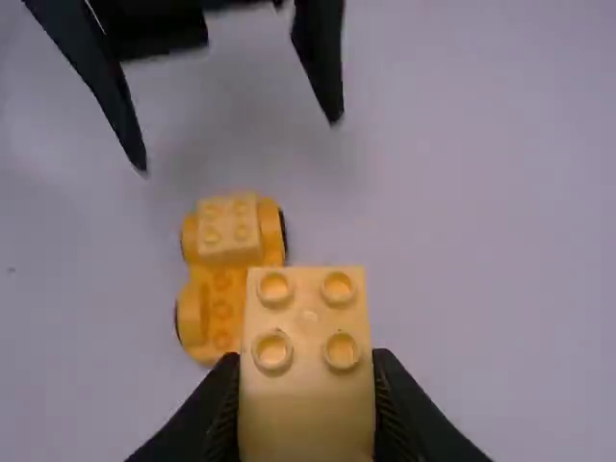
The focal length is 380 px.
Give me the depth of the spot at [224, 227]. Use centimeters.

19.9 cm

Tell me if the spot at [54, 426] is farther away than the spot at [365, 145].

no

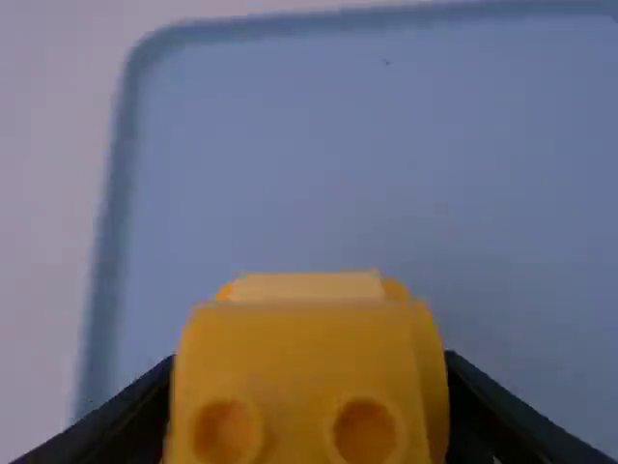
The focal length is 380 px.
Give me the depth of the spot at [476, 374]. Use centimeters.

7.7 cm

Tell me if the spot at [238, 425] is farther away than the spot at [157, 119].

no

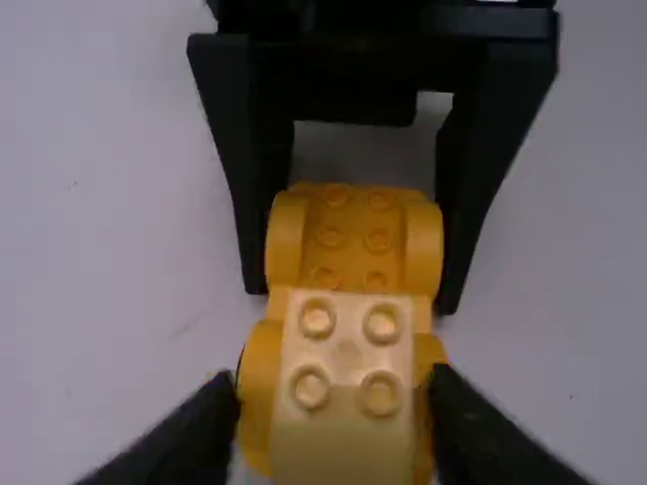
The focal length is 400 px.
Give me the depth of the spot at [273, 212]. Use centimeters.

12.8 cm

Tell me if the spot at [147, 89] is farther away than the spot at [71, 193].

yes

